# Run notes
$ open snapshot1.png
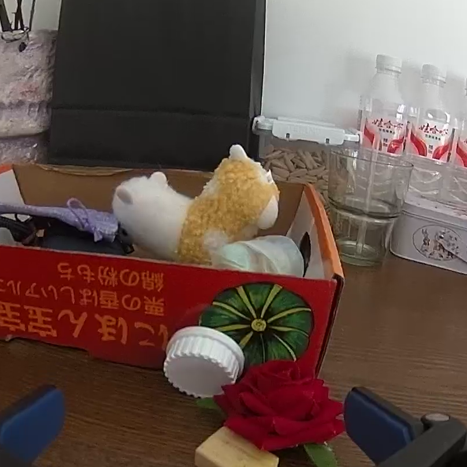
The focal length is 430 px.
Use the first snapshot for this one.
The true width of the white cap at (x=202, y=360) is 3.9 cm.
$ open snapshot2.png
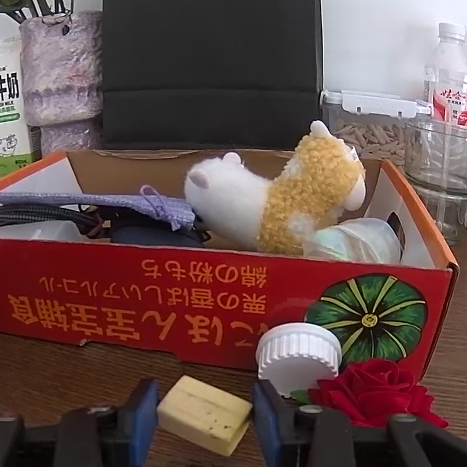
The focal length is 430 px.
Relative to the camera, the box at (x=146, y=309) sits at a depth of 21.7 cm.
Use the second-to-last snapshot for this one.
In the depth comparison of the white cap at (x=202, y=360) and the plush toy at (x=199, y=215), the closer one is the white cap.
